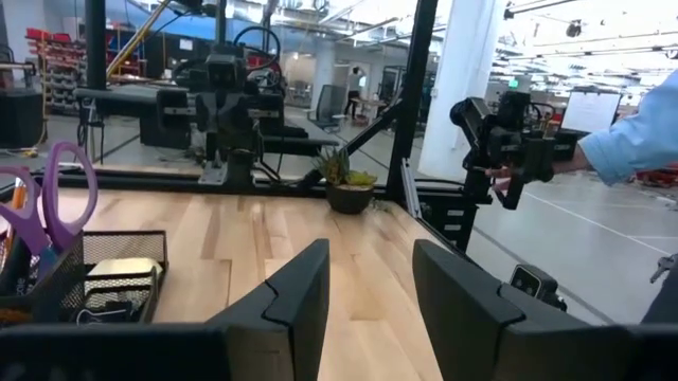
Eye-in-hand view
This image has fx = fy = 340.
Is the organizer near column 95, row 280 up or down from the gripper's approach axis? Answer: down
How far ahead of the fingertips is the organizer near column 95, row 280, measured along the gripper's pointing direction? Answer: 214 millimeters
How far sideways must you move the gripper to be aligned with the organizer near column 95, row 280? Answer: left by 275 millimeters
